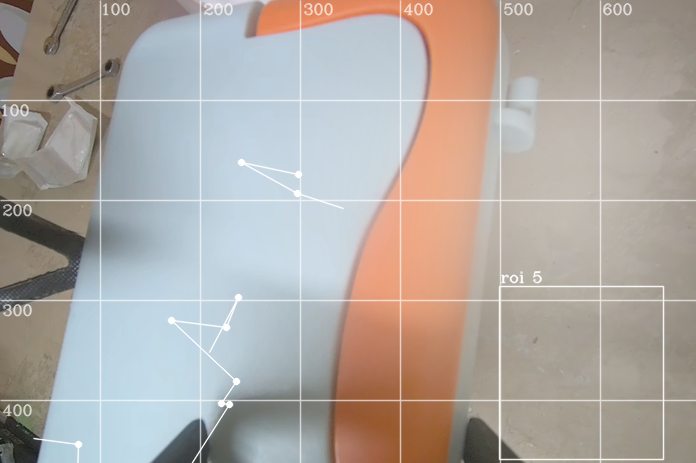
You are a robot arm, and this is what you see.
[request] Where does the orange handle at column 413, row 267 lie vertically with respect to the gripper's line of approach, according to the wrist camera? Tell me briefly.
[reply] Shift 50 mm up to line up.
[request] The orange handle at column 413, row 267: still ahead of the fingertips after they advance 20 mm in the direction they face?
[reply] no
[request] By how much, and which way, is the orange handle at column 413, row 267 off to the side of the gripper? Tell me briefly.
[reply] Around 19 mm right.
